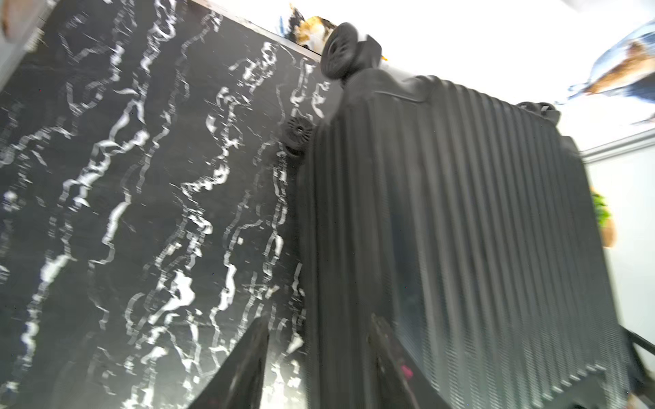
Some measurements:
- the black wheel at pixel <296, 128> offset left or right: Left by 0.04 m.
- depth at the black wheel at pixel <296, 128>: 0.39 m.
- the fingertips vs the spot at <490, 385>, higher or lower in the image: Higher.
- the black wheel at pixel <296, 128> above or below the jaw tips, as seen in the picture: Above.
